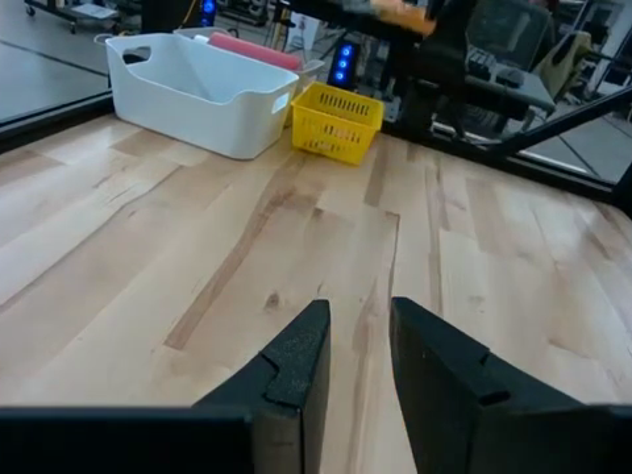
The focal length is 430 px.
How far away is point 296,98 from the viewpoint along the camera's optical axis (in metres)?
0.554

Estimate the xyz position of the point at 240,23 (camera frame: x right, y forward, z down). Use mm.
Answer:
(-864, 4876, -2440)

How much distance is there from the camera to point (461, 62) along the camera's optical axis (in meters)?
0.630

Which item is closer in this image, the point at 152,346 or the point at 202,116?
the point at 152,346

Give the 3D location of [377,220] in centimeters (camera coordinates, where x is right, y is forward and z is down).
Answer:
(6.4, 44.5, -1.7)

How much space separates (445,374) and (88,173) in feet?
1.313

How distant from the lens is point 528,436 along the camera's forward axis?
0.153ft

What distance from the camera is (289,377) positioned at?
0.066m

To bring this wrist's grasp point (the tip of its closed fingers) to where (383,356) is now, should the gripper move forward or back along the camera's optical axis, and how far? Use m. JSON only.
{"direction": "forward", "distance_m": 0.178}

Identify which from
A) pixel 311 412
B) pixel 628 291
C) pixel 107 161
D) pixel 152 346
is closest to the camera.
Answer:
pixel 311 412

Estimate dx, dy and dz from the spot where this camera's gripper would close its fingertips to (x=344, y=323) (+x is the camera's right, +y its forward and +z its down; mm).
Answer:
(9, 195, 41)

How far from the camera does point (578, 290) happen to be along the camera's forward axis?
423 millimetres

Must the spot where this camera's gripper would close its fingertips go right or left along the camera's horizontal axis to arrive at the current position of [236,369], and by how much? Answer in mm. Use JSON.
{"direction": "left", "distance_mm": 58}

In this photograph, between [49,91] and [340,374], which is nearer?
[340,374]

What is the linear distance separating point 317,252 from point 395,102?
0.446m

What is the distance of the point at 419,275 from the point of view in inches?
14.85

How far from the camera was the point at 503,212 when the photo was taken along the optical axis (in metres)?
0.545

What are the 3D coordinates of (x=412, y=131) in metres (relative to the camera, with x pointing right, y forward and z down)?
(0.159, 0.700, -0.174)

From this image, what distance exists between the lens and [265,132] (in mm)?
495

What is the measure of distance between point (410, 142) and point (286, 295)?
1.523 feet

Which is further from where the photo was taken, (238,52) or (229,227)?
(238,52)

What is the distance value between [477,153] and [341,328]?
1.651 feet

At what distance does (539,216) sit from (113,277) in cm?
51.9

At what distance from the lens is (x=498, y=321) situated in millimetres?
348

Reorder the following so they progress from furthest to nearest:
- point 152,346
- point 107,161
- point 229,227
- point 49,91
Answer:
point 49,91 → point 107,161 → point 229,227 → point 152,346

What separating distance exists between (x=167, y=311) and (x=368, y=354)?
0.135 m

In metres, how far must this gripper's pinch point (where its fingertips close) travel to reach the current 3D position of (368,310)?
0.219
